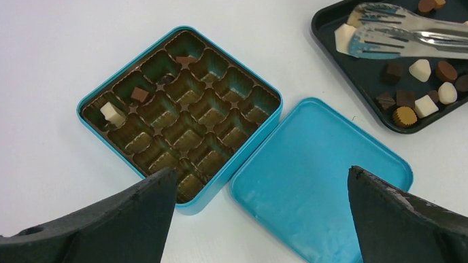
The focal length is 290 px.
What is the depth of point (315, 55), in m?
0.460
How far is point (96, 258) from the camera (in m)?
0.077
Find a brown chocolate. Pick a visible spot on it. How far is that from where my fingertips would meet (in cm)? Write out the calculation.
Where the fingertips would meet: pixel (261, 172), depth ≈ 14.9 cm
Brown chocolate: pixel (445, 73), depth ≈ 44.6 cm
Ahead = object depth - fingertip depth = 44.6 - 14.9 = 29.7 cm
Right of the fingertips ≈ 27.8 cm
Down from the fingertips ≈ -11.5 cm
Total distance = √(ahead² + right² + down²) = √(29.7² + 27.8² + (-11.5)²) = 42.3 cm
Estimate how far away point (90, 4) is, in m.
0.467
